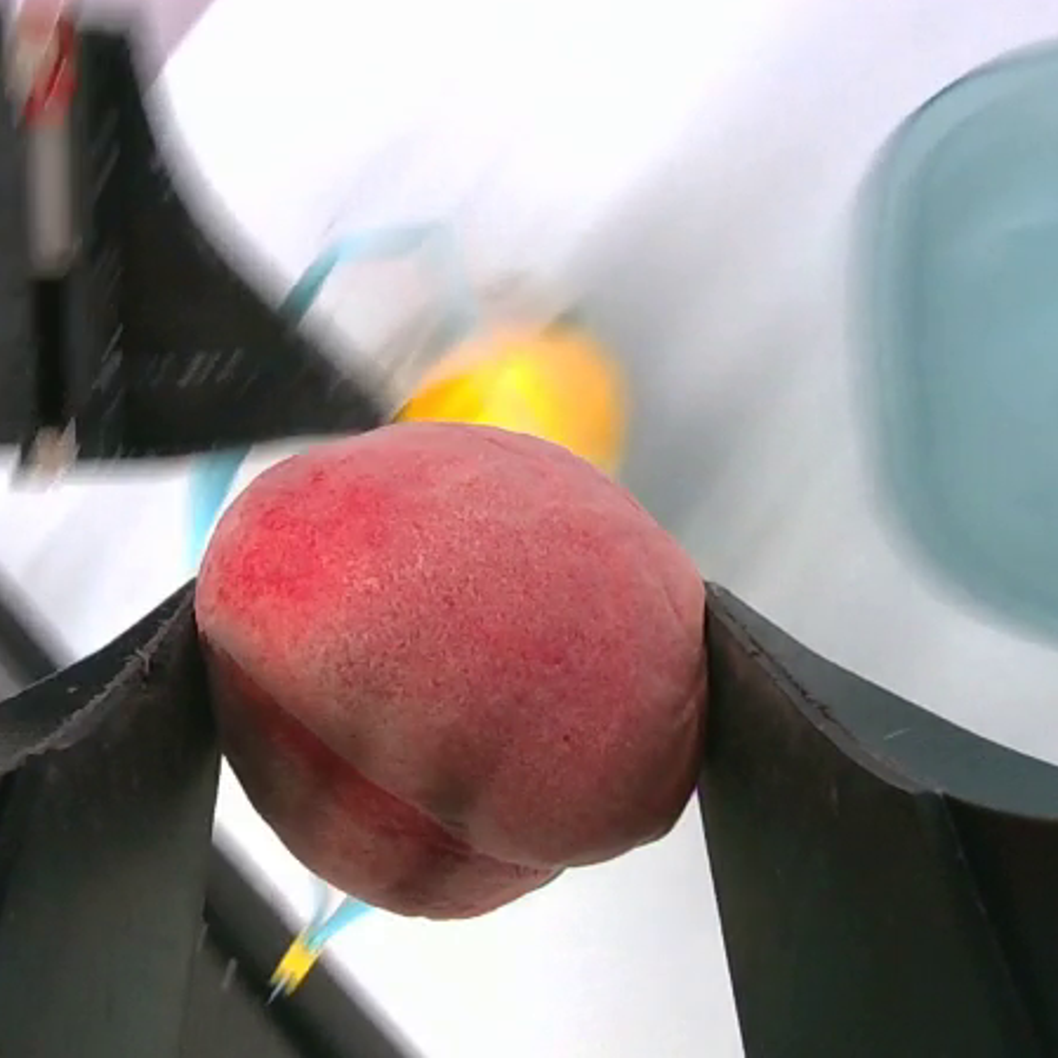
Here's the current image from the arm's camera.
red peach-like fruit (x, y) ... 460,635
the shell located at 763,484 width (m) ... Can't see any shell.
